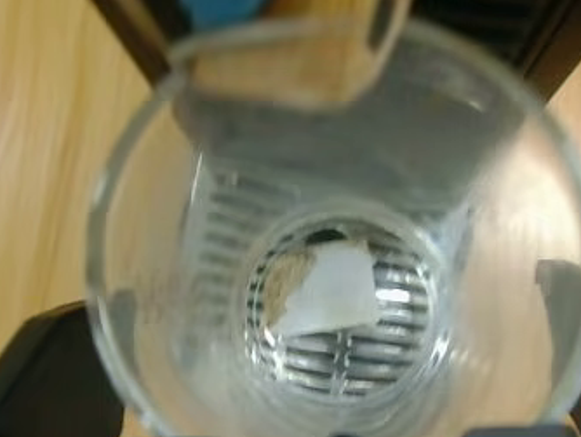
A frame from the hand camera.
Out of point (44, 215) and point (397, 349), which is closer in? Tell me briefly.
Point (397, 349), it seems.
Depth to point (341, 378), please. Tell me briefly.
It's about 142 mm away.
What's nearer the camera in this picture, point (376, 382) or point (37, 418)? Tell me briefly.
Point (37, 418), by the look of it.
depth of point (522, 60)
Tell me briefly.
It's 90 mm away.
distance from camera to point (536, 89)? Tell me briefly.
Looks like 95 mm.
